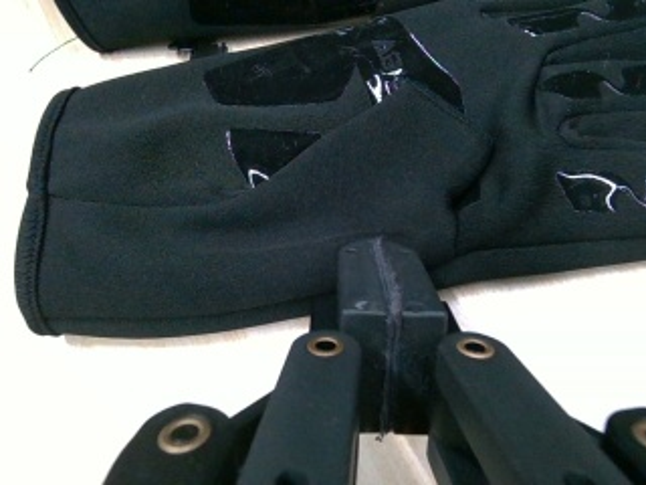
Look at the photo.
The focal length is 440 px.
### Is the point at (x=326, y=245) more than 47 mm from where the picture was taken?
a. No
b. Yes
b

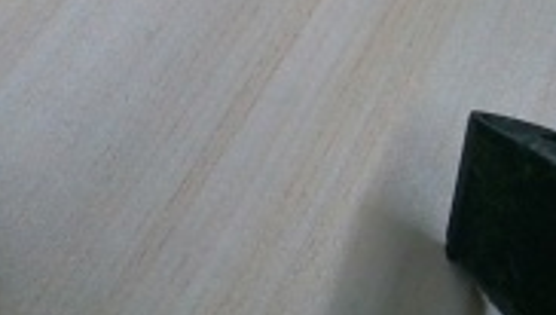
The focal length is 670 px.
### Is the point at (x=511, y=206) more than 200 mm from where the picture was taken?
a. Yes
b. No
b

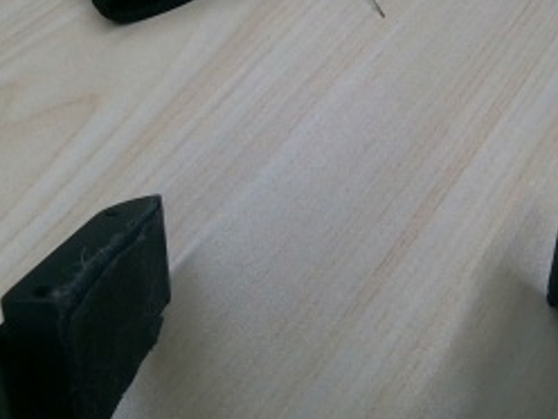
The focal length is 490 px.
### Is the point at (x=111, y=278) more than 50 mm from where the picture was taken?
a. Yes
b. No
a

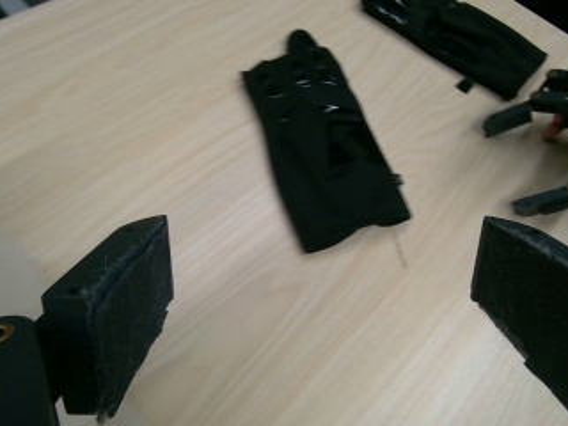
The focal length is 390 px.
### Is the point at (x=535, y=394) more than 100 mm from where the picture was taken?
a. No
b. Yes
b

